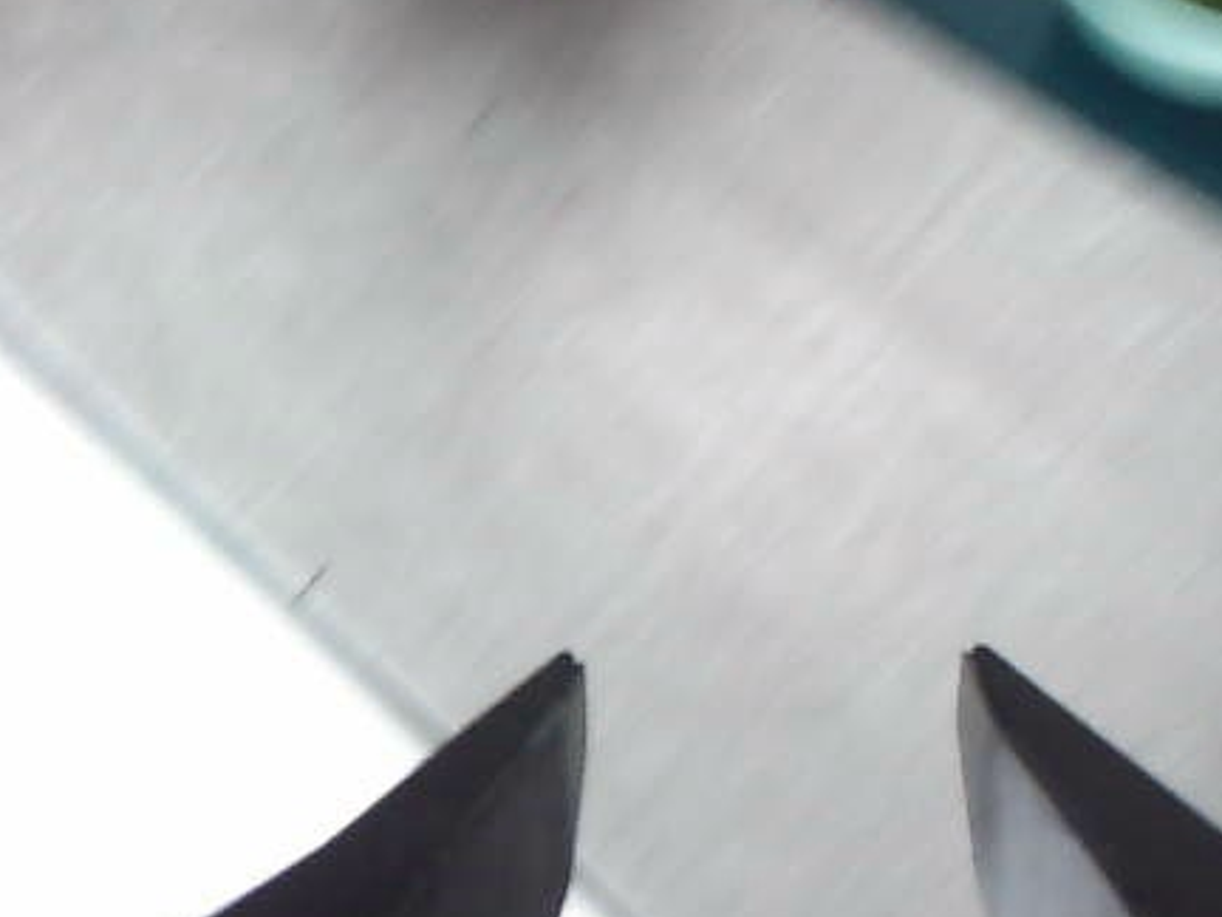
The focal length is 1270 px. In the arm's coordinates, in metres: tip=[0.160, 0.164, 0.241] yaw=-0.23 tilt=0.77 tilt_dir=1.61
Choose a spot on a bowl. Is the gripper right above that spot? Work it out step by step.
Bowl: at (1203, 58)
Going straight down, the gripper lands at: (973, 804)
Gap right in the image ≈ 0.070 m
Gap up in the image ≈ 0.179 m
Image right, in the arm's axes = (cos(yaw), sin(yaw)) = (cos(-0.23), sin(-0.23)) = (0.974, -0.228)
Image up, in the arm's axes = (-sin(yaw), cos(yaw)) = (0.228, 0.974)
Move = gap right * image right + gap up * image up = 0.070 * (0.974, -0.228) + 0.179 * (0.228, 0.974) = (0.109, 0.158) m
Target = tip + move = (0.160, 0.164) + (0.109, 0.158) = (0.269, 0.322) m
Distance to move = sqrt(0.109^2 + 0.158^2) = 0.192 m
Lined up (within 0.02 m)? 0.192 >= 0.02, so no
